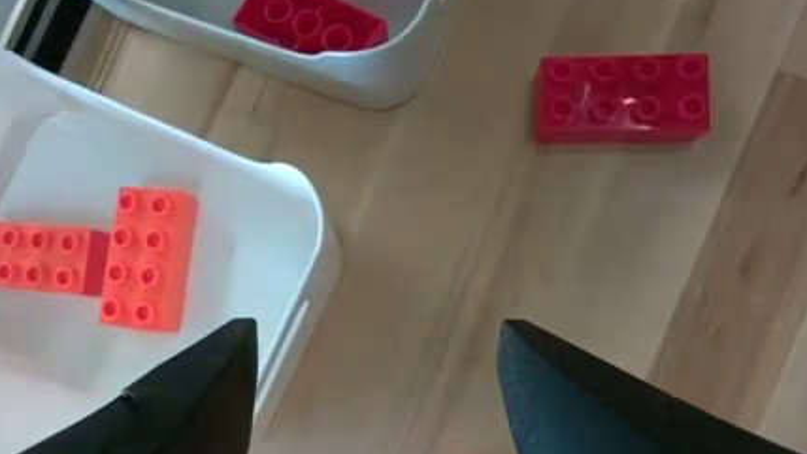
To line up the gripper with the orange-red block seen at 149,251, which way, left or right, should the gripper be moved in the camera's view? Return JSON.
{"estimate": "left"}
If this photo were rotated 180 degrees, which side of the orange-red block seen at 149,251 would the red block seen at 615,98 be on: right or left? Return JSON.
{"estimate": "left"}
Going to the red block seen at 615,98 and then back again, does the gripper move leftward first, in the camera's view? Return JSON.
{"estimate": "no"}
If a pan meant to centre the white bin seen at 2,362 went the wrong way, which edge of the view would the white bin seen at 2,362 drift toward, right or left? Return JSON.
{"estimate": "left"}
